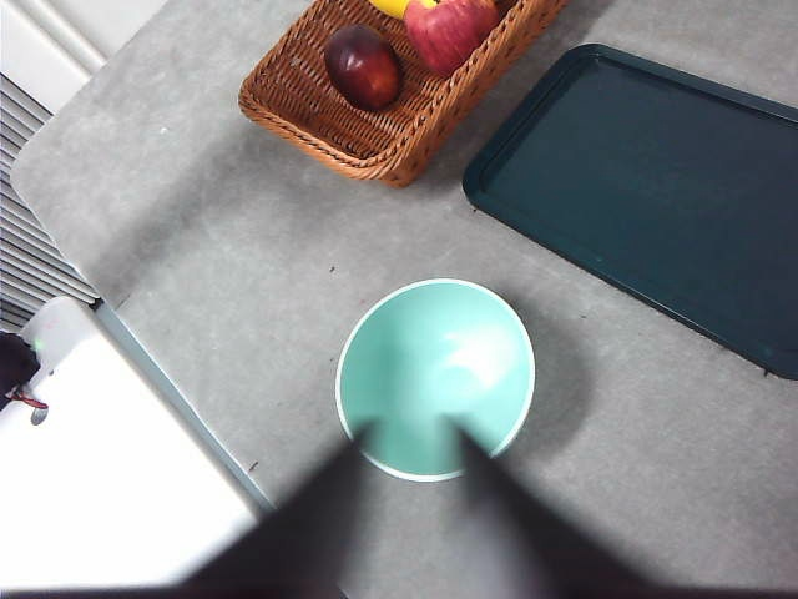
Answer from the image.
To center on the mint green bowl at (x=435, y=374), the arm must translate right.
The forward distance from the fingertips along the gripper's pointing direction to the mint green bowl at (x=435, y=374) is 229 mm.
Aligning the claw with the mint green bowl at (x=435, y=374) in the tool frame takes 18 mm to the right and 113 mm down.
